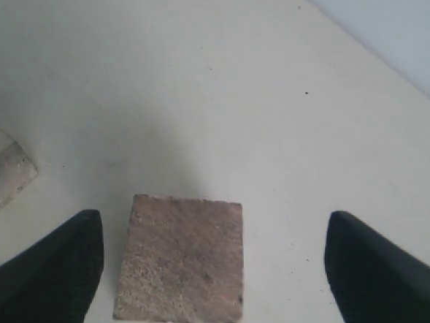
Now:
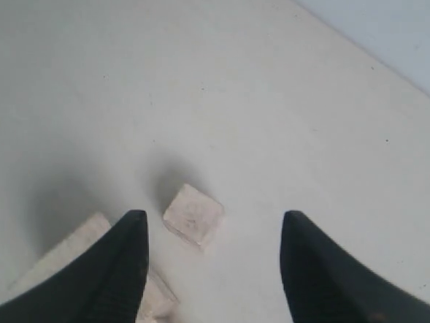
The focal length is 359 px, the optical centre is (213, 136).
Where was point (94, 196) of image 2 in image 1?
out of view
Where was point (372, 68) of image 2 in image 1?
[291, 3]
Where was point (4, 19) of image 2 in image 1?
out of view
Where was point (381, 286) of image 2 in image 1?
on the gripper
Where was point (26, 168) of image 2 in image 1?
out of view
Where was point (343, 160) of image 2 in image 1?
[237, 111]
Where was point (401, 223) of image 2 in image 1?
[308, 202]
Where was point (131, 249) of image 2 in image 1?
on the gripper
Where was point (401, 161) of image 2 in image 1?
[316, 118]
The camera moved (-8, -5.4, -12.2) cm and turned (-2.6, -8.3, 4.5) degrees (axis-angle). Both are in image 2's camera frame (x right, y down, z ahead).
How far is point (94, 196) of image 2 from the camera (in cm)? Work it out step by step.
Match in image 1: out of view, so can't triangulate
Depth ≈ 35.5 cm
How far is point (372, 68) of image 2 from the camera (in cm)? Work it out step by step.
Match in image 1: (291, 3)
Lens distortion: small
With the camera's turn undone = (291, 3) rotated by (2.6, 8.3, -4.5) degrees = (337, -30)
Parallax in y = -30 - 68 = -98 px
Pixels from centre = -30 - 136 = -166 px
Depth = (focal length × move down - pixels from centre × move ahead) / parallax = (359 × (-5.4) - (-166) × (-12.2)) / (-98) = (-1938.6 - 2025.2) / (-98) = -3963.8 / (-98) = 40.4 cm
